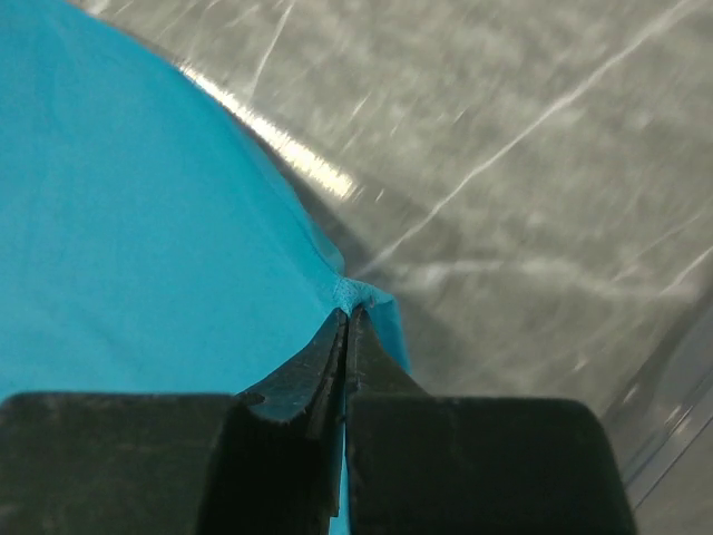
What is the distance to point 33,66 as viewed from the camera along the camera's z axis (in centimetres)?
26.9

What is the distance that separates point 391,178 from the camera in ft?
0.838

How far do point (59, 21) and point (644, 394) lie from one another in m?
0.413

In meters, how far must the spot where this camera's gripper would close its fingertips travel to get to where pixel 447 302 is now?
0.118

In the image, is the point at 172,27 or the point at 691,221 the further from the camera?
the point at 172,27

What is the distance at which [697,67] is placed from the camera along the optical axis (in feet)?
0.779

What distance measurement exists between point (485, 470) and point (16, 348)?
0.348 meters

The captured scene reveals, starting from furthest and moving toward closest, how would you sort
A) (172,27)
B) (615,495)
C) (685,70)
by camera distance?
(172,27) > (685,70) > (615,495)

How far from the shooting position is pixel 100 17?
27.0cm

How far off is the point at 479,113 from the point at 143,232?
21.4cm

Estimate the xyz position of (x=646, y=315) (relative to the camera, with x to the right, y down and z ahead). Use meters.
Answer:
(0.158, 0.029, 0.244)

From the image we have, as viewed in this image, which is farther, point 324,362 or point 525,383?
point 525,383

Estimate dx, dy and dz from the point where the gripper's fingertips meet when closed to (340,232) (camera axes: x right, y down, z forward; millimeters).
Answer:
(-9, -38, 110)

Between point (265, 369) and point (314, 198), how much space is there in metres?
0.107

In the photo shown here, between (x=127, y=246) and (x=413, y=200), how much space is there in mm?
179

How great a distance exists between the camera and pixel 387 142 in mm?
255

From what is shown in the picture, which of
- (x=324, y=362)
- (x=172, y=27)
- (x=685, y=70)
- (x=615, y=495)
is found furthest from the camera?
(x=172, y=27)

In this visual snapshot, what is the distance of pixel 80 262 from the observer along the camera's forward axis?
0.276 metres

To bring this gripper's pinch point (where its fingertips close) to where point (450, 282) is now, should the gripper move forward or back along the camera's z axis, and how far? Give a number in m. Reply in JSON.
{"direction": "forward", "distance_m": 0.105}

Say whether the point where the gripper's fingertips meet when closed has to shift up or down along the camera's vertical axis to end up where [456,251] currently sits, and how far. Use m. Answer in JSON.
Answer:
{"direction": "up", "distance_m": 0.026}

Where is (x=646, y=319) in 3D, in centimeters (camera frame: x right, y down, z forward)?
(15.8, 3.0, 24.4)

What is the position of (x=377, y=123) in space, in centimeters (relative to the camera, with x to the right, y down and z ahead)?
(0.7, -8.3, 25.5)

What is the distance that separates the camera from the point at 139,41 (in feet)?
0.879

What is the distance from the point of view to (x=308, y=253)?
25.2 centimetres

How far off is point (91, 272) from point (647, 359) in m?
0.338

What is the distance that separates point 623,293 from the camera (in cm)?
24.5
